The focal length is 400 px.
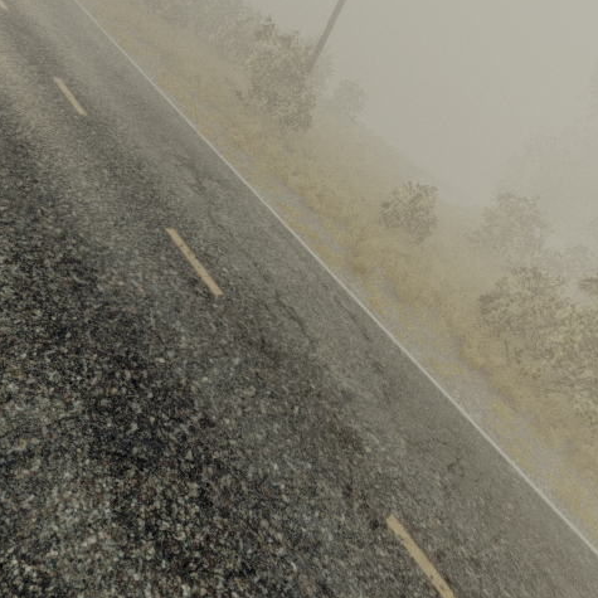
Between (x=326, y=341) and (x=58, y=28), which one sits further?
(x=58, y=28)

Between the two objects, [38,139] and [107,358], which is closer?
[107,358]

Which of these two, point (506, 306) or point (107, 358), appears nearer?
point (107, 358)

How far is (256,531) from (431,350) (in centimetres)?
663

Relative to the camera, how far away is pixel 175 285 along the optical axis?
6303 mm

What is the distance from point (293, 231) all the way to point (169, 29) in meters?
18.4

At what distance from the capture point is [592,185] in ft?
97.4

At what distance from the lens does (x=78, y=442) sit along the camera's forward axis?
3.91m

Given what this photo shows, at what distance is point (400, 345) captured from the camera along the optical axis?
28.1 feet

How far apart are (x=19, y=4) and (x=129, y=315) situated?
13.2 metres

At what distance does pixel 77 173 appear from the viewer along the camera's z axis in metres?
7.39

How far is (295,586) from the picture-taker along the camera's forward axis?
3730 millimetres

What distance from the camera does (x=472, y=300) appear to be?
12742 mm

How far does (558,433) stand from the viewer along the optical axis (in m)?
9.26

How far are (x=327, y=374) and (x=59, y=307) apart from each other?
3791 mm

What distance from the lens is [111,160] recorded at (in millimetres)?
8311

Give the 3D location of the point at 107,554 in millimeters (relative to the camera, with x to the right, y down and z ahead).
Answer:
(-1578, 2122, 3327)

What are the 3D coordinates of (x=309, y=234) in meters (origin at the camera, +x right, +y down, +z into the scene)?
(0.30, -1.71, 10.96)

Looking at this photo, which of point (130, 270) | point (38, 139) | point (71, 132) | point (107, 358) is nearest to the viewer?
point (107, 358)

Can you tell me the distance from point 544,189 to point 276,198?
79.3ft

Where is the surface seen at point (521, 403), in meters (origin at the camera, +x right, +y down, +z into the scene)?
(5.31, 2.49, 9.21)

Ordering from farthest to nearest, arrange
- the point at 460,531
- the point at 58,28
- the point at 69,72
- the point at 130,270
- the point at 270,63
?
the point at 270,63 > the point at 58,28 > the point at 69,72 > the point at 130,270 > the point at 460,531
